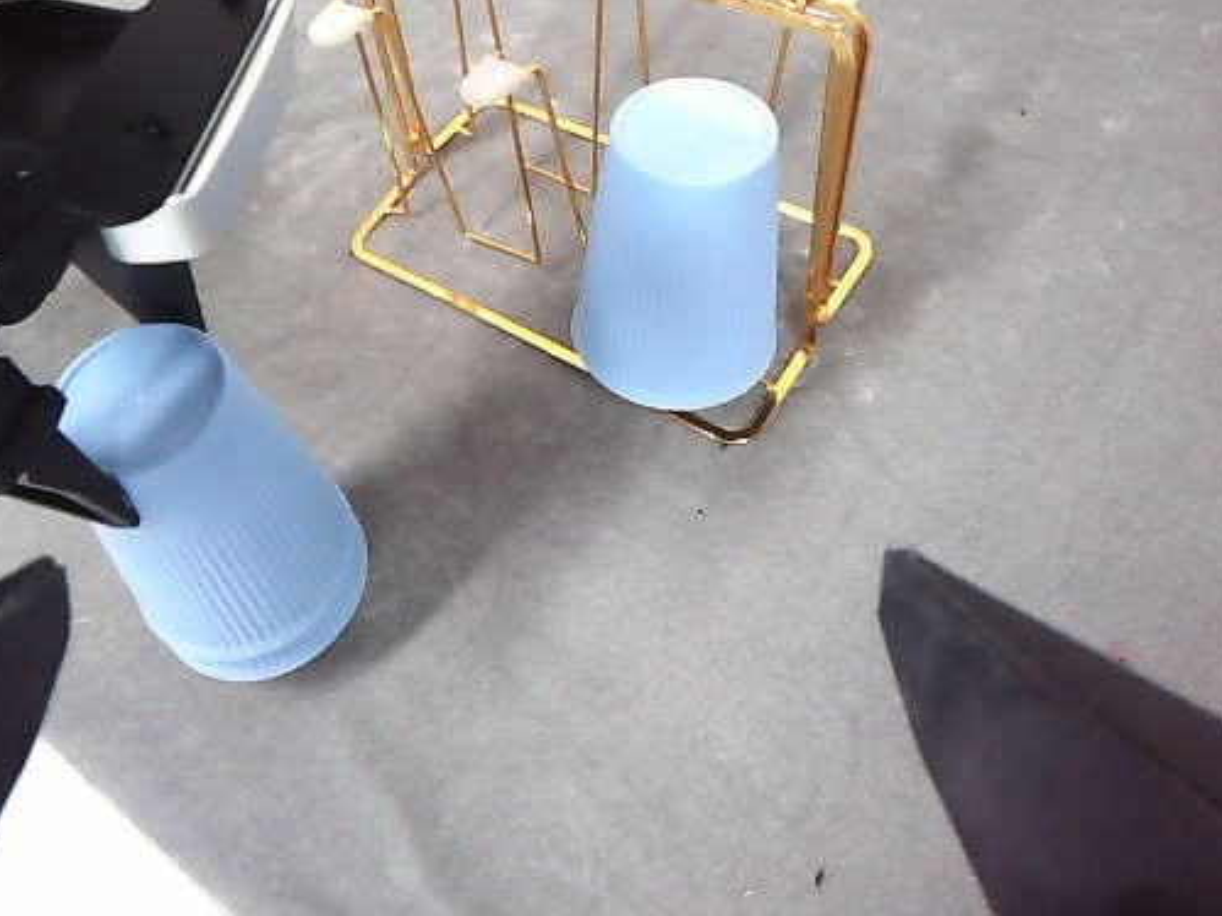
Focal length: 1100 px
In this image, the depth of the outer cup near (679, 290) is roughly 379 mm.
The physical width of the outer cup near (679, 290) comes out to 64 mm.
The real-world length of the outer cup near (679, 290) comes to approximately 120 mm.
